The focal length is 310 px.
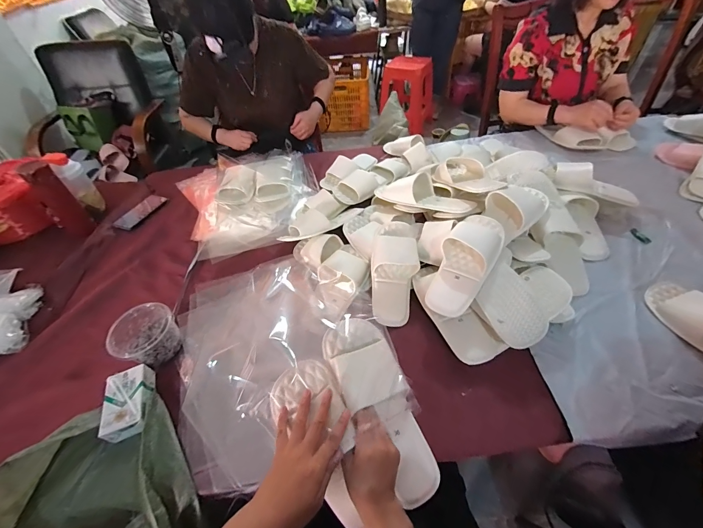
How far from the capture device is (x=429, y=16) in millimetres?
1974

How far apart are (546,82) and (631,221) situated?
0.55 meters

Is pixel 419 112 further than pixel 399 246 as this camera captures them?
Yes

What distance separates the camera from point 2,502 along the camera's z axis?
1.381 feet

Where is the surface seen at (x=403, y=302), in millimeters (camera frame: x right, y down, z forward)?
(108, 82, 642)

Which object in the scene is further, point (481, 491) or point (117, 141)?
point (117, 141)

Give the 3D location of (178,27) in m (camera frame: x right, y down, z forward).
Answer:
(-1.087, -1.485, 1.922)

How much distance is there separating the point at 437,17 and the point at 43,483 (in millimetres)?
2649

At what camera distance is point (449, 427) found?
1.668 feet

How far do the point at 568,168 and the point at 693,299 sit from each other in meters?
0.35

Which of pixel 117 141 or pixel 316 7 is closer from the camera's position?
pixel 117 141

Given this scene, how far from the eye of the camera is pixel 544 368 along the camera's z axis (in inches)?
21.88

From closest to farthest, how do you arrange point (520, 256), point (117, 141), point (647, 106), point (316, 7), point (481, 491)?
point (520, 256) < point (481, 491) < point (647, 106) < point (117, 141) < point (316, 7)

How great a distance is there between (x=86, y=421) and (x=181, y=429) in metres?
0.16

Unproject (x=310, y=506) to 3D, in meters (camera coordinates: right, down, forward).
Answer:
(-0.046, 0.278, 0.351)

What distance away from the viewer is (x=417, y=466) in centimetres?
44.9

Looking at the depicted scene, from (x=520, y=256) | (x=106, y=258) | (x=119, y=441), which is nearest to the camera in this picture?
(x=119, y=441)

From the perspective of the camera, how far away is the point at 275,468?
37.6cm

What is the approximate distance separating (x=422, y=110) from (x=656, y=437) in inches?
87.76

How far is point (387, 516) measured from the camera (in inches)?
14.38

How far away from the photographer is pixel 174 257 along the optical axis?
789mm

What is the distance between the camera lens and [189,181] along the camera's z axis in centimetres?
101.6

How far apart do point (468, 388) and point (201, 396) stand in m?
0.47
